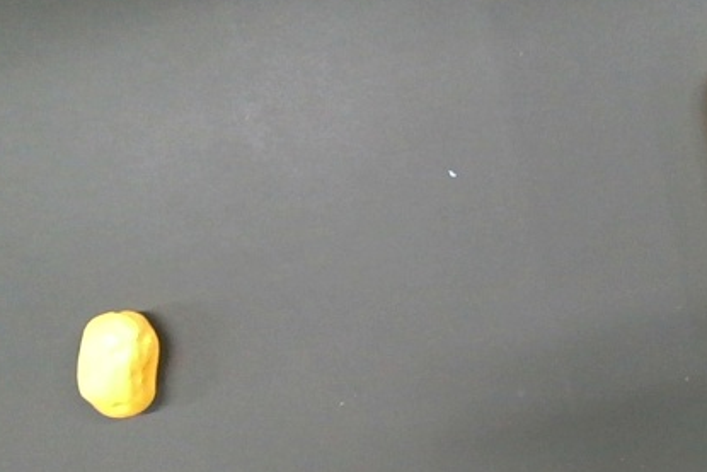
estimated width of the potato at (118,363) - 65 millimetres.
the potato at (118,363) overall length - 92 millimetres.
